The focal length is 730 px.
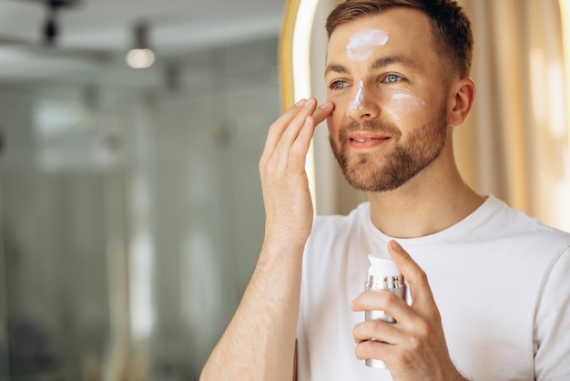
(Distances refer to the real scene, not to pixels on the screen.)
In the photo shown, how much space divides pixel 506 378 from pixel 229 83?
9.03ft

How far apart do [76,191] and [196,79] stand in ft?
2.66

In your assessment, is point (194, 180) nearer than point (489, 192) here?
No

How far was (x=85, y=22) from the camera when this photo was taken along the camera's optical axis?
3057 mm

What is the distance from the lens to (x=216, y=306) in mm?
3541

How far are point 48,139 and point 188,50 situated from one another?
80 centimetres

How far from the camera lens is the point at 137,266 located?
12.2 ft

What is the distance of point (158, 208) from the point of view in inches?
143

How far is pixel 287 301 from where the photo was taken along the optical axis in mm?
945

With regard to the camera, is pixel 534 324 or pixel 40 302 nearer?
pixel 534 324

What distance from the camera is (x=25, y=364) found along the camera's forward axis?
3439 millimetres

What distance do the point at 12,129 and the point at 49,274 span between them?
27.8 inches

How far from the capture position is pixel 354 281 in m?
1.01

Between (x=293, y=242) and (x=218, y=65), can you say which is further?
(x=218, y=65)

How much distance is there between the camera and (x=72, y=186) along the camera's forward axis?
3.61 metres

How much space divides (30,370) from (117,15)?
5.64ft

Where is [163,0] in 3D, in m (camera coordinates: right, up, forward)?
(-0.46, 0.72, 2.79)

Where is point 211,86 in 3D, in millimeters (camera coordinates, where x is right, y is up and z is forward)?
(-353, 503, 3527)

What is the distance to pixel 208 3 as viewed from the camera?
2.84 metres

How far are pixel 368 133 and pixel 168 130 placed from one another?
2.77 m

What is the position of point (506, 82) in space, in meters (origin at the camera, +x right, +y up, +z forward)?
(0.29, 0.14, 0.96)
